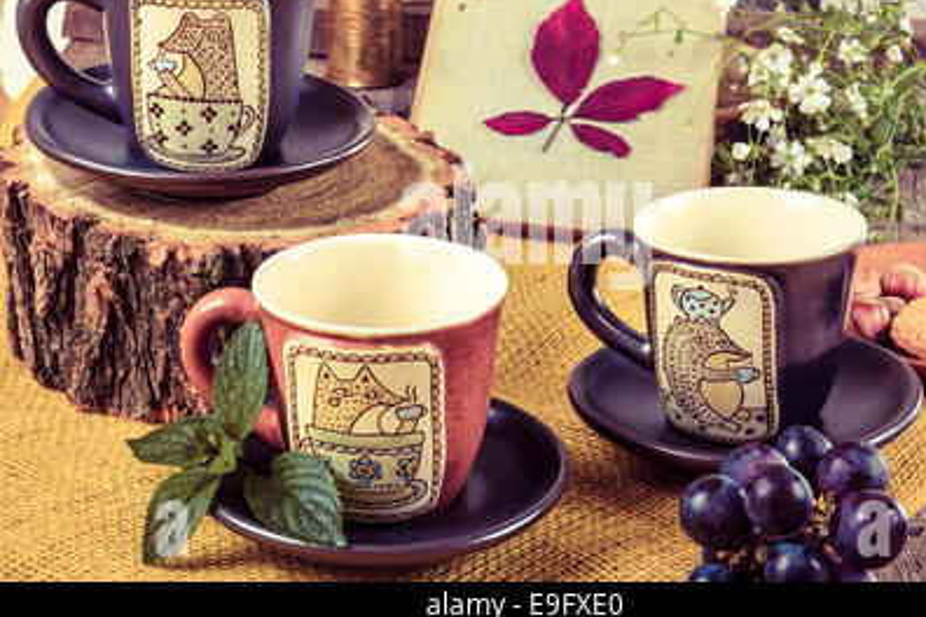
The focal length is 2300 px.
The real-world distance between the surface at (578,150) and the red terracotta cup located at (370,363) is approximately 17.9 inches.
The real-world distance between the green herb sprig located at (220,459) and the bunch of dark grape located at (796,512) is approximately 8.7 inches.
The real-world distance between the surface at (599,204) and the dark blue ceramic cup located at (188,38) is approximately 13.3 inches.
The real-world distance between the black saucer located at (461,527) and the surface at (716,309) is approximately 5.3 inches.
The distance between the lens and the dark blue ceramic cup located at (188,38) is 38.4 inches.
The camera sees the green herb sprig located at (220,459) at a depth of 34.5 inches.
